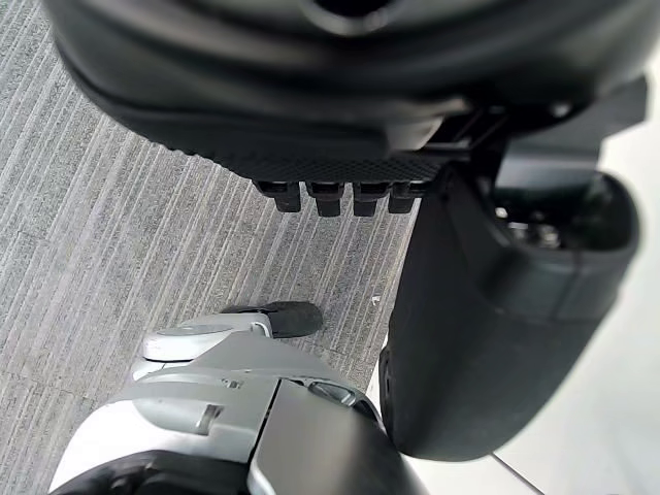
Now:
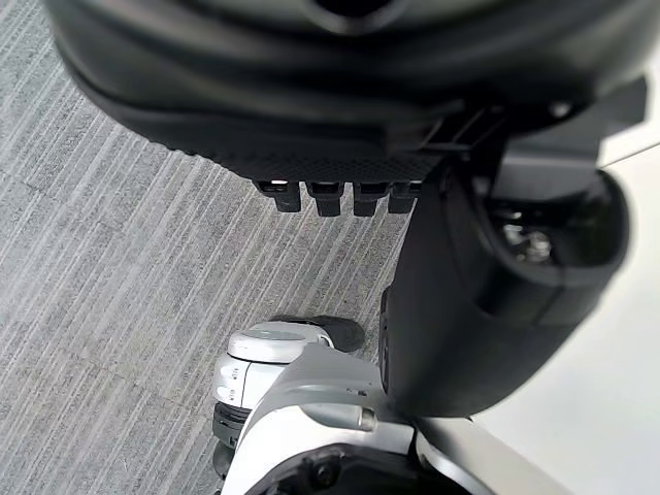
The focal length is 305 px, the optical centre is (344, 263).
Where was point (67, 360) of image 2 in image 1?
[8, 381]
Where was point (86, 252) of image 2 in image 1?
[10, 265]
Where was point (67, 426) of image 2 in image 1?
[19, 449]
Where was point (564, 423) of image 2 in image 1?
hidden
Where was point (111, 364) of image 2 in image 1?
[56, 380]
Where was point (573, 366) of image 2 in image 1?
hidden
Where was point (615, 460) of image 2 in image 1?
[548, 406]
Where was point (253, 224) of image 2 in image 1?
[189, 215]
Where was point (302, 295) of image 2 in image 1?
[252, 283]
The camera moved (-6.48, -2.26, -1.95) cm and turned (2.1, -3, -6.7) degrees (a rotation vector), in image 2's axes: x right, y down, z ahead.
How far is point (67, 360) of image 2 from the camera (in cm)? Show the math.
In image 1: (8, 381)
Lens distortion: too large to triangulate
Estimated depth ≈ 54.4 cm
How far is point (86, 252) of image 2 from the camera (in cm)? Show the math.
In image 1: (10, 265)
Lens distortion: too large to triangulate
Estimated depth ≈ 55.8 cm
